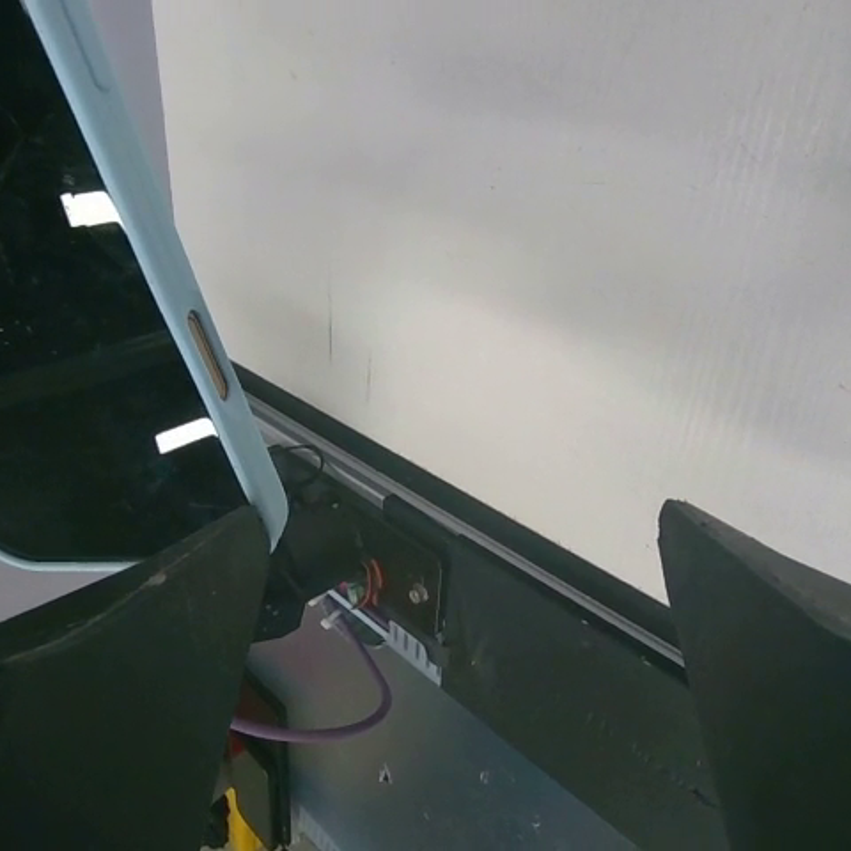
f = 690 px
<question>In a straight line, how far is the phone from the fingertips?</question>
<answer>0.082 metres</answer>
